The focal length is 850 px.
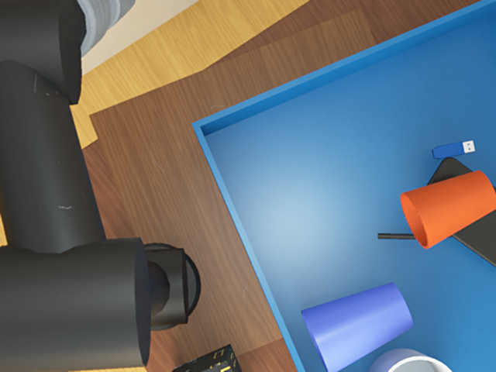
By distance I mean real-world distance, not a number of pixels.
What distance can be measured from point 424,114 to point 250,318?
0.315 meters

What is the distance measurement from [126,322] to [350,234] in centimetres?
56.0

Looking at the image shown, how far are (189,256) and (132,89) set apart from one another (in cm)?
87.4

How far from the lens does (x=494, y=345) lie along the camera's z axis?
975mm

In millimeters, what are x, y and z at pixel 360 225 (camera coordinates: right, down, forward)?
(132, 46, 989)

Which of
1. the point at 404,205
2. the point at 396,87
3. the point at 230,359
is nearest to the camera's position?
the point at 230,359

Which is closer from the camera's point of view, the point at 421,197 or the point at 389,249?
the point at 421,197

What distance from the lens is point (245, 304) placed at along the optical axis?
3.221 feet

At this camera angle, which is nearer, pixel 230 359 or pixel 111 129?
pixel 230 359

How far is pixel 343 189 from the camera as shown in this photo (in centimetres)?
99.3

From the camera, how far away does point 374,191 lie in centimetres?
99.3

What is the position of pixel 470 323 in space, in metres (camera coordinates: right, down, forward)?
(0.256, 0.159, 0.977)

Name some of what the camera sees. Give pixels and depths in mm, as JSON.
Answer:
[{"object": "USB stick", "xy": [452, 149], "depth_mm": 958}]

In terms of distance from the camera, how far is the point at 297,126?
1.001 metres

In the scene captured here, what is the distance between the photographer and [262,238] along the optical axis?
98.7cm

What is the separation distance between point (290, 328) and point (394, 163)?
0.752 ft

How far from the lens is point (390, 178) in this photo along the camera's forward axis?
994 mm

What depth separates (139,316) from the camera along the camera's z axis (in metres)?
0.473
